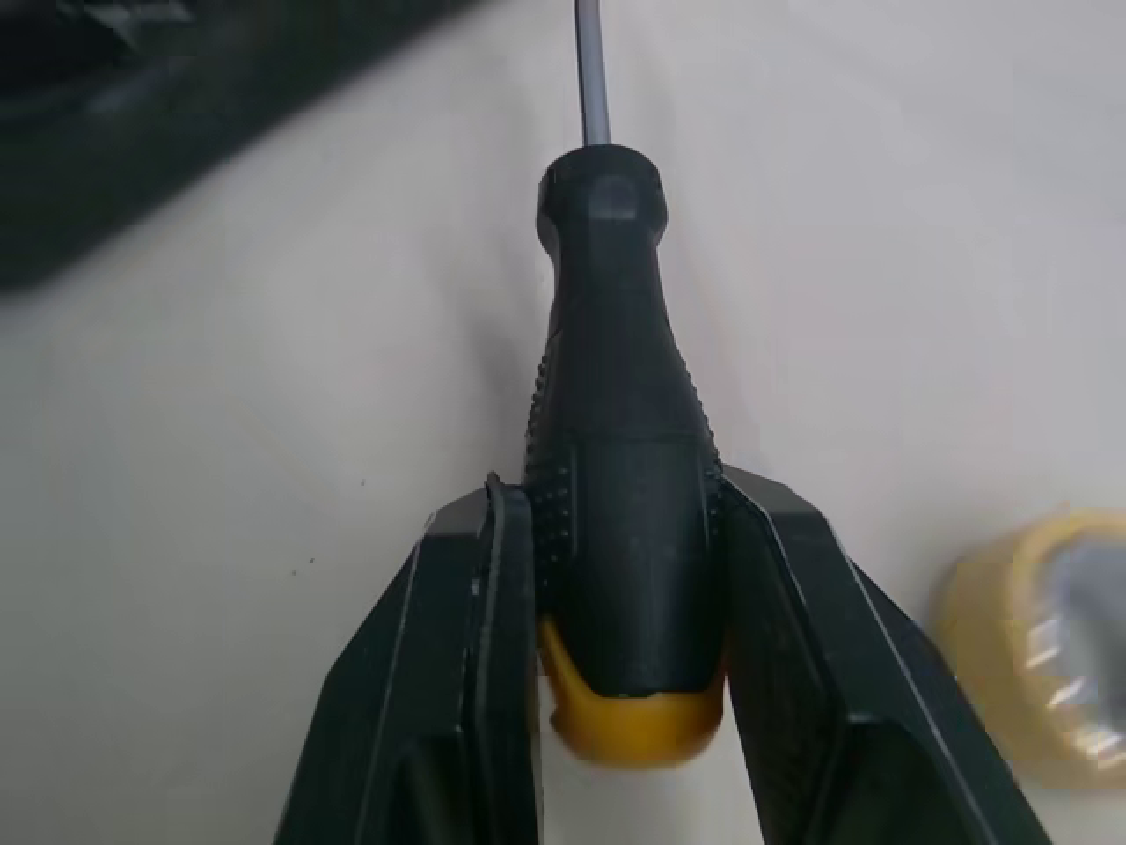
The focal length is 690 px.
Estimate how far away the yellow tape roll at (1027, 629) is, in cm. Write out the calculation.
Actual size ≈ 4.1 cm
Edges: (1027, 527), (1027, 778)
Size in the image = 778 − 527 = 251 px
Depth = focal length × actual size / size in the image = 690 × 4.1 / 251 = 11.3 cm
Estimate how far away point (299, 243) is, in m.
0.133
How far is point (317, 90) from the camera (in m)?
0.150
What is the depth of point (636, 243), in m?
0.097
